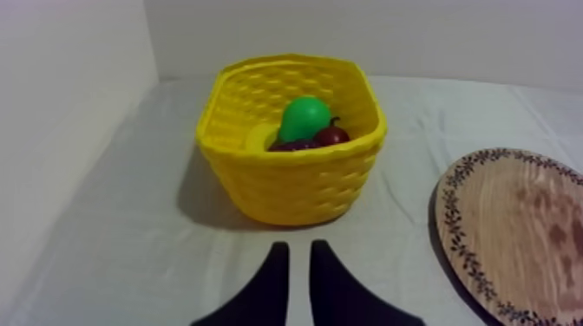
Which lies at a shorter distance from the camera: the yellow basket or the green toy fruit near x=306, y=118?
Comparing how far the yellow basket and the green toy fruit near x=306, y=118 are from the camera, the nearer is the yellow basket.
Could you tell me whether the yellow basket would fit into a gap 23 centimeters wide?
yes
